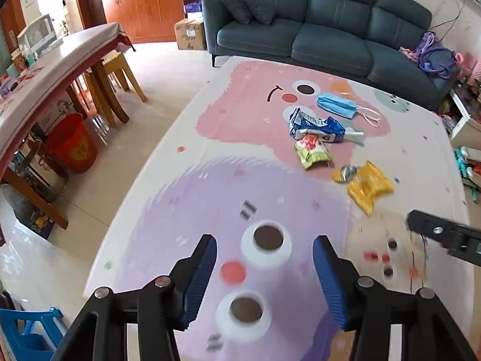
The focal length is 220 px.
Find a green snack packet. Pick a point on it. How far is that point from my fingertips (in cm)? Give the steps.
Where the fingertips would meet: at (264, 238), depth: about 13.1 cm
Green snack packet: at (313, 152), depth: about 38.1 cm
Ahead = object depth - fingertip depth = 38.1 - 13.1 = 25.0 cm
Right of the fingertips: about 8.5 cm
Down from the fingertips: about -8.4 cm
Total distance = sqrt(ahead^2 + right^2 + down^2) = sqrt(25.0^2 + 8.5^2 + (-8.4)^2) = 27.7 cm
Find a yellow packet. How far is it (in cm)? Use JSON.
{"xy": [370, 184], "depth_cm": 36.9}
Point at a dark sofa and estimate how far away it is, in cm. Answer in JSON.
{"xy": [317, 24], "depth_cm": 176.0}
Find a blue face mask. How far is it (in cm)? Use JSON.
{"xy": [337, 103], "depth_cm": 46.3}
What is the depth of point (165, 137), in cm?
42.2
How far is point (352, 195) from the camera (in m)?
0.364
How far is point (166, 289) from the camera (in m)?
0.071
